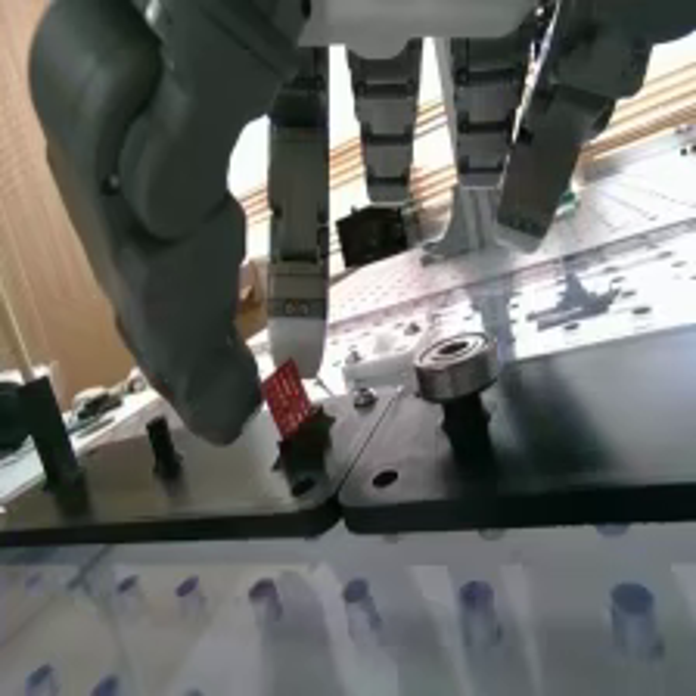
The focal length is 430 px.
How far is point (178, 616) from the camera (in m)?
0.102
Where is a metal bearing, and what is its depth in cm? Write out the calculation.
Location: (461, 365)
Endpoints: (417, 377), (495, 357)
Size in the image = √((495 - 417)² + (377 - 357)²) = 81 px
Real size ≈ 2.1 cm
Distance = focal length · real size / size in the image = 430 · 2.1 / 81 = 11.1 cm
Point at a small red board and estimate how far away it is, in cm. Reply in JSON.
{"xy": [287, 402], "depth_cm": 14.5}
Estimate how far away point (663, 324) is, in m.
0.148
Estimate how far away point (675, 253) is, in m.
0.216
